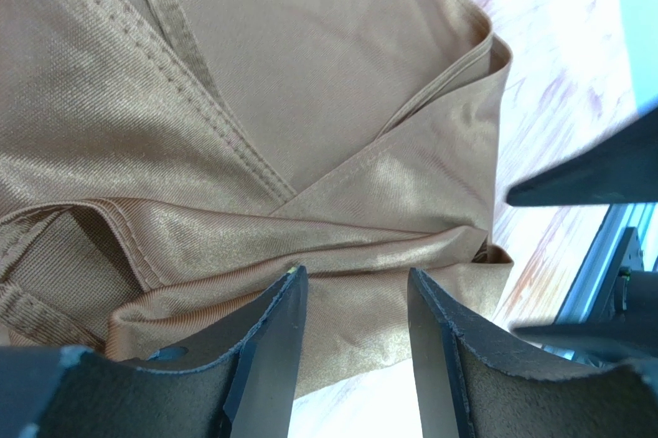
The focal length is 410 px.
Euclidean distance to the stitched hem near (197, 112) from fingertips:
7.9 cm
